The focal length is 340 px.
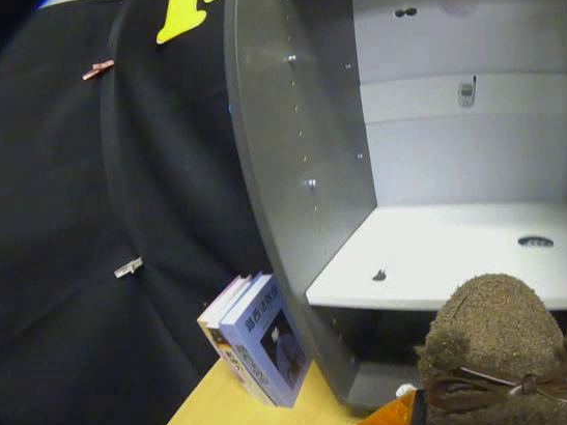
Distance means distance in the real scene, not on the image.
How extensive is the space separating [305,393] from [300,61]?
2.039 feet

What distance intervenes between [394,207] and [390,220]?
0.063 meters

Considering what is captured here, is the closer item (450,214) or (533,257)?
(533,257)

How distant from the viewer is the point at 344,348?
0.403 meters

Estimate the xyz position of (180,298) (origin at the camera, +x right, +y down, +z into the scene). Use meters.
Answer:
(-0.331, 0.269, 0.978)

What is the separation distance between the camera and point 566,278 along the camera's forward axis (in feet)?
0.721

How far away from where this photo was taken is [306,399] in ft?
1.831

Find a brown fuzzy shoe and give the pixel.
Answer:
(507, 362)

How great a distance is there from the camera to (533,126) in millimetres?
382

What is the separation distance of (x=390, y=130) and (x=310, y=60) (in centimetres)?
20.7

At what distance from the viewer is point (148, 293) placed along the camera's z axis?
3.234 ft

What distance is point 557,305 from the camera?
201 millimetres

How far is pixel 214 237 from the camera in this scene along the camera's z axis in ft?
2.896

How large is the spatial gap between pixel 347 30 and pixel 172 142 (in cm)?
56.4

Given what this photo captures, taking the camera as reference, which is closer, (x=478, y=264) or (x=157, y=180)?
(x=478, y=264)

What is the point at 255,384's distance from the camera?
21.47 inches

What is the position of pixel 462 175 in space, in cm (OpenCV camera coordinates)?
(27.1, -7.2, 47.1)

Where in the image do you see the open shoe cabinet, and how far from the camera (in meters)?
[470,253], 0.323 meters

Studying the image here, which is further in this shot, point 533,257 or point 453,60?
point 453,60
